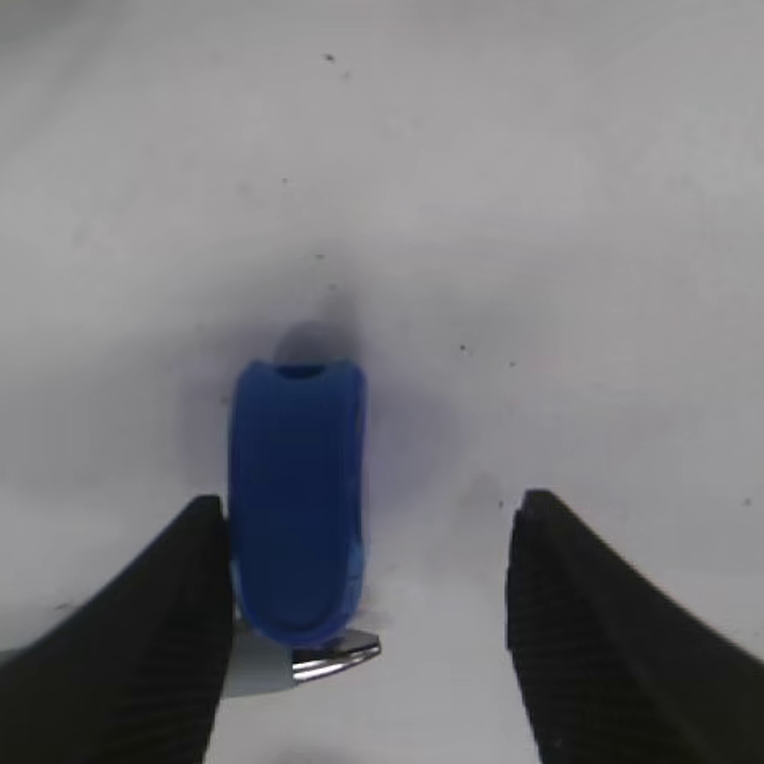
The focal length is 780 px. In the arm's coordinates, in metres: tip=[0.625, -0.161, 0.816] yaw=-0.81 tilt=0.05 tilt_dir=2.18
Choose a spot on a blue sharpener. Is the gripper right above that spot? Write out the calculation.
Blue sharpener: pixel (298, 414)
Where the gripper would land: (366, 516)
Offset right in the image ≈ -0.010 m
Offset up in the image ≈ 0.019 m
Image right, in the arm's axes = (cos(yaw), sin(yaw)) = (cos(-0.81), sin(-0.81)) = (0.689, -0.724)
Image up, in the arm's axes = (-sin(yaw), cos(yaw)) = (0.724, 0.689)
Move = offset right × image right + offset up × image up = -0.010 × (0.689, -0.724) + 0.019 × (0.724, 0.689) = (0.007, 0.020) m
New position = tip + move = (0.625, -0.161) + (0.007, 0.020) = (0.632, -0.141) m
Length of the move = √(0.007² + 0.020²) = 0.021 m
Lined up (within 0.02 m)? 0.021 ≥ 0.02, so no
